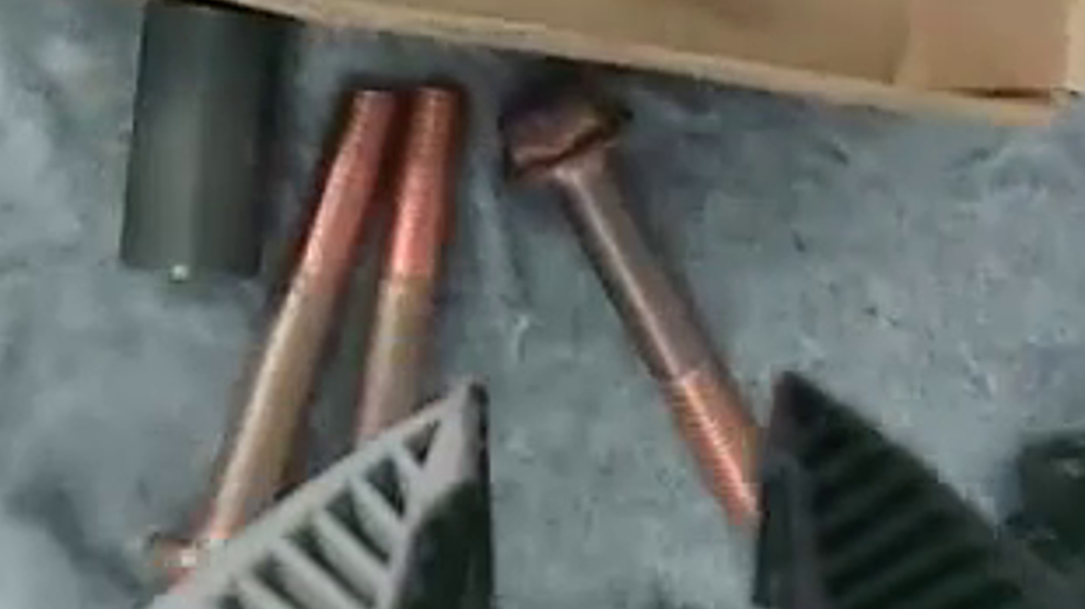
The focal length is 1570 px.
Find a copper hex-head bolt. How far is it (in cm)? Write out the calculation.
Location: (561, 138)
Opposite edges: (549, 100), (714, 497)
Apparent size = sqrt((714 - 549)^2 + (497 - 100)^2) = 430 px
Real size ≈ 6.7 cm
Distance = focal length * real size / apparent size = 1570 * 6.7 / 430 = 24.5 cm
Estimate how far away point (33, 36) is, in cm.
21.2
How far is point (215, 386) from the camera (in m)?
0.221
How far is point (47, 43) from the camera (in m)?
0.213
